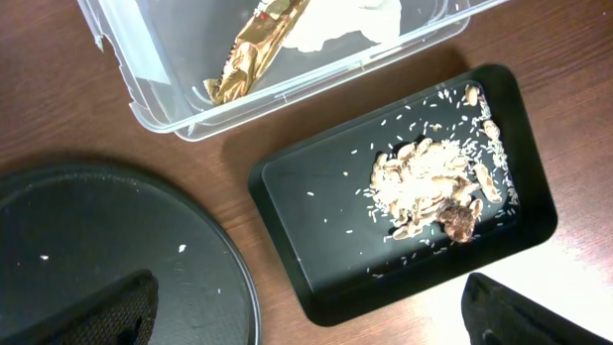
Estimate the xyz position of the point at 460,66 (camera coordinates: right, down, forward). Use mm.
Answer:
(160, -110, 330)

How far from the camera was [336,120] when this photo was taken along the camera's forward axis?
337 millimetres

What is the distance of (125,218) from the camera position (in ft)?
1.135

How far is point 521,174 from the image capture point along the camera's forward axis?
333 millimetres

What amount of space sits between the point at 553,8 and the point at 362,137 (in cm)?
23.4

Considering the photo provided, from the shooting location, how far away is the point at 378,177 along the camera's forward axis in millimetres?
341

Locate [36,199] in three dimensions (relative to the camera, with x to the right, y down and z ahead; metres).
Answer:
(-0.289, 0.029, 0.342)

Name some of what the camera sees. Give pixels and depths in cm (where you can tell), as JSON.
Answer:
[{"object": "gold wrapper", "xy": [253, 53], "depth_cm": 28.9}, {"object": "clear tub", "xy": [290, 92]}, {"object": "white napkin", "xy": [339, 17], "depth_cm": 30.2}, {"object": "shallow black tray", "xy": [320, 200], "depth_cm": 34.7}]

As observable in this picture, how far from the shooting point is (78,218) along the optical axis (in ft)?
1.134

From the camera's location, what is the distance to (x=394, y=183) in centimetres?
34.2

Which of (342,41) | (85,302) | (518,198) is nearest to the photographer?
(85,302)

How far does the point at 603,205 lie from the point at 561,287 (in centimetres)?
10.2

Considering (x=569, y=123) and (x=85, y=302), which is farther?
(x=569, y=123)

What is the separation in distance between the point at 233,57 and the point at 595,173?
0.399 meters

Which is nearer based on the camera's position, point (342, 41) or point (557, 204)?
point (342, 41)

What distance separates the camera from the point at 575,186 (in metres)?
0.348

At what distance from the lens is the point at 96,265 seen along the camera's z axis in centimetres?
35.3

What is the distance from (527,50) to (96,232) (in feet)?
1.626
